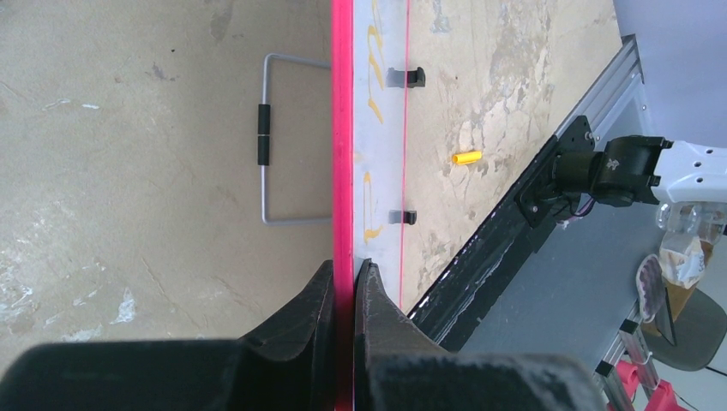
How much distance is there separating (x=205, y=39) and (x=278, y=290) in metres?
0.232

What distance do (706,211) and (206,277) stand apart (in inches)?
40.24

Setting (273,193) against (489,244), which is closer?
(273,193)

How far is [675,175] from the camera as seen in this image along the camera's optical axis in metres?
0.418

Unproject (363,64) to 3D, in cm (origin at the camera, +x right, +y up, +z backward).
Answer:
(-0.2, 4.7, -11.9)

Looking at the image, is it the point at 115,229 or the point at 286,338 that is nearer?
the point at 286,338

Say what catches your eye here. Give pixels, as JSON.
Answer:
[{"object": "wire stand", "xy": [264, 137]}]

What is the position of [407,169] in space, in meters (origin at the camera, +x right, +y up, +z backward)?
(0.044, 0.045, -0.427)

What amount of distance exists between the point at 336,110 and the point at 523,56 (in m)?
0.491

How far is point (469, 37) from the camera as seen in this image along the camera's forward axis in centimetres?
44.5

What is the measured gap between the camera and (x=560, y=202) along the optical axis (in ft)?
1.916

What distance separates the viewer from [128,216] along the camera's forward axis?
286mm

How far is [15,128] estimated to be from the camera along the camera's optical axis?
24.4cm

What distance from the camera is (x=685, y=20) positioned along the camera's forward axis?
581 mm

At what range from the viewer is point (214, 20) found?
297mm

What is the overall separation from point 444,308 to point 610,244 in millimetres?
444

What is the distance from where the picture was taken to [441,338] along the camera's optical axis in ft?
1.620

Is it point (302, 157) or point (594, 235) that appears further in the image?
point (594, 235)
